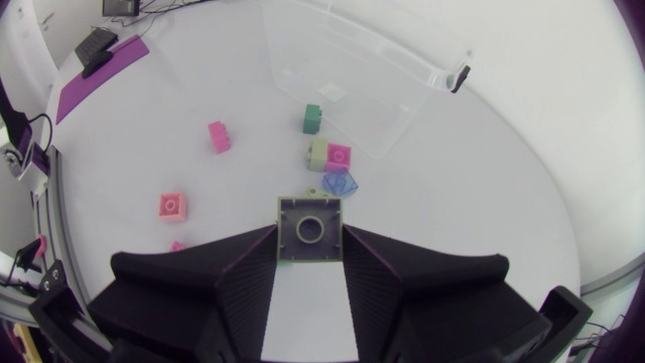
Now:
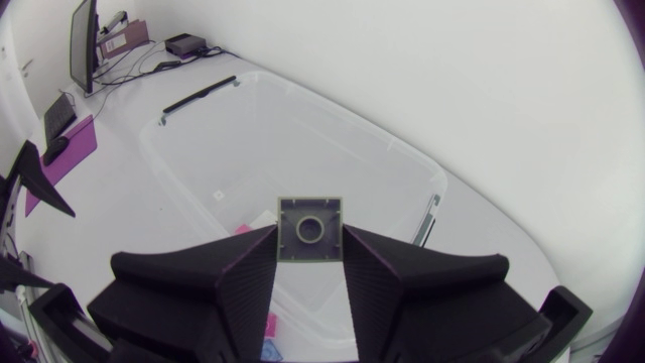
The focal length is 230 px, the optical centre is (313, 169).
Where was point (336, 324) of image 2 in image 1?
[396, 169]
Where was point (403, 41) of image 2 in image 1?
out of view
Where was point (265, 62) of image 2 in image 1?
out of view
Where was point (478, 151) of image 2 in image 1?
[495, 76]
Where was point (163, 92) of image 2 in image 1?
[216, 12]
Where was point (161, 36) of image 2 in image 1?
out of view
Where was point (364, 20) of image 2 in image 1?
out of view
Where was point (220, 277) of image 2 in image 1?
on the gripper
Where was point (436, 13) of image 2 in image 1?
out of view
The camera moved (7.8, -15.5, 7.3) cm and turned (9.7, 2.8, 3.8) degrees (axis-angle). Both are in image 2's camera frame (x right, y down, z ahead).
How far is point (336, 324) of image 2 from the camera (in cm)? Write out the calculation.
Same point in image 1: (396, 169)
Lens distortion: too large to triangulate
Depth: about 24.9 cm
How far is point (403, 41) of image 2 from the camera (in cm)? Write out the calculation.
Same point in image 1: out of view, so can't triangulate
Depth: about 38.2 cm
